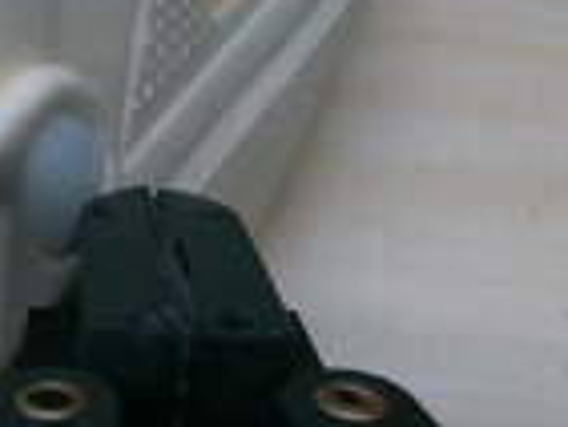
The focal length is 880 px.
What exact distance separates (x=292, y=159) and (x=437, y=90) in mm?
41

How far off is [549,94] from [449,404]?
0.080m

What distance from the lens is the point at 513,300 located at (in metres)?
0.184

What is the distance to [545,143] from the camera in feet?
0.678

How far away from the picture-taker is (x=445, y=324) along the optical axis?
0.180 m

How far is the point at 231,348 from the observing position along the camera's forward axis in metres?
0.079

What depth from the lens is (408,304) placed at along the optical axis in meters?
0.181

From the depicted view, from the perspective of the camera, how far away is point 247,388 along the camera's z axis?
7.9 centimetres

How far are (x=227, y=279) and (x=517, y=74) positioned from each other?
0.475 feet

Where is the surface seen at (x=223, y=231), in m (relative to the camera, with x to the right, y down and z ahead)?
(-0.007, 0.002, 0.102)

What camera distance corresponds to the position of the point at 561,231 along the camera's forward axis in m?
0.195

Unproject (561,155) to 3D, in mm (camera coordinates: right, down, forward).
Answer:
(57, -13, 205)

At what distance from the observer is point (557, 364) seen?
0.178m

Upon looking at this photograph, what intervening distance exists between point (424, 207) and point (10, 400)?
0.136 m

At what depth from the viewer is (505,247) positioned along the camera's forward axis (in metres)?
0.191

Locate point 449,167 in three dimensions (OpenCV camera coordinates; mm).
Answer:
(33, -10, 200)
